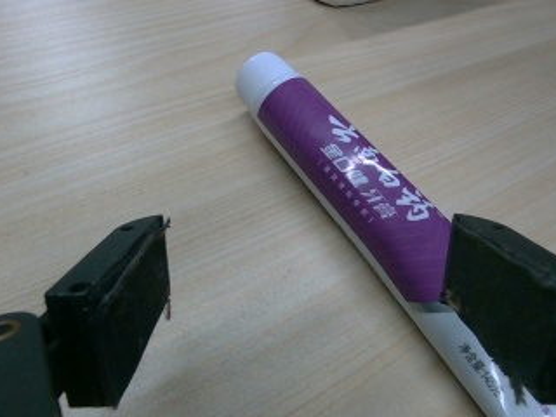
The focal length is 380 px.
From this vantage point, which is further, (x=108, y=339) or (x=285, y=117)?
(x=285, y=117)

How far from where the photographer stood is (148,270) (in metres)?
0.082

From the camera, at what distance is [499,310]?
0.074 meters

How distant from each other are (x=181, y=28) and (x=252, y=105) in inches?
3.83

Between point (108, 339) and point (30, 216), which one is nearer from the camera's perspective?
point (108, 339)

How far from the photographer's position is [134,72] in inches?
7.83

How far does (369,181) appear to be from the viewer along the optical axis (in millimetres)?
140

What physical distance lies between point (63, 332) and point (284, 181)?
0.116 metres

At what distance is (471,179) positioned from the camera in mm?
181

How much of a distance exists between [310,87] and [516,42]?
0.648ft

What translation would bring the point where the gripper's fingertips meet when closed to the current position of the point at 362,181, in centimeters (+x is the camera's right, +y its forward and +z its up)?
(2.2, 2.7, 1.8)

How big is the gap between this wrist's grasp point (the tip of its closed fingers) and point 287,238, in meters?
0.038

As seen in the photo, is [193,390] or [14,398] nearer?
[14,398]

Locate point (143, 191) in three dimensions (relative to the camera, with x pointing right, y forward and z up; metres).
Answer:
(-0.055, 0.155, 0.007)

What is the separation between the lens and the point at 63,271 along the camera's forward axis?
131mm

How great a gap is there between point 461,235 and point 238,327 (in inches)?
3.03

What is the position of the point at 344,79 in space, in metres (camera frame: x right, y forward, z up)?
(0.038, 0.217, 0.075)

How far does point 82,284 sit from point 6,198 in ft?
0.361

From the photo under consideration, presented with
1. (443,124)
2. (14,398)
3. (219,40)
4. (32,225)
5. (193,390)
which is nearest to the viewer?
(14,398)

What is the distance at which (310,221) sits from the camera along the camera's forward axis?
15.7 cm

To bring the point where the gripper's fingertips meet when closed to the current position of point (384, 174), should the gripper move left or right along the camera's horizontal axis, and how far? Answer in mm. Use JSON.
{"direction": "right", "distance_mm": 30}

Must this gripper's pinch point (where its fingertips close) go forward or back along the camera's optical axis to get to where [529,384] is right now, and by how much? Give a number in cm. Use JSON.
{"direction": "back", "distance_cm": 4.7}

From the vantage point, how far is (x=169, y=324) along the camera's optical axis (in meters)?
0.126

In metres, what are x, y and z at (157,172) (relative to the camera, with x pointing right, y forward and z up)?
(-0.052, 0.162, 0.015)

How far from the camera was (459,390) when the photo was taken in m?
0.124

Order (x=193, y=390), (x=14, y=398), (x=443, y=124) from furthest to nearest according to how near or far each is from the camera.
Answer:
(x=443, y=124) → (x=193, y=390) → (x=14, y=398)

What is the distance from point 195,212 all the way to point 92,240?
39mm
